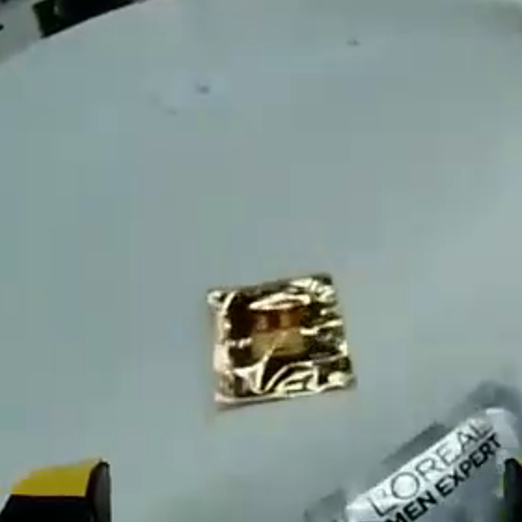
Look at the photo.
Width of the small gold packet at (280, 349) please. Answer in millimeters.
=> ~62 millimeters
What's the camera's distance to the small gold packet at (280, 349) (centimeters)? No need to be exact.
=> ~18 centimeters
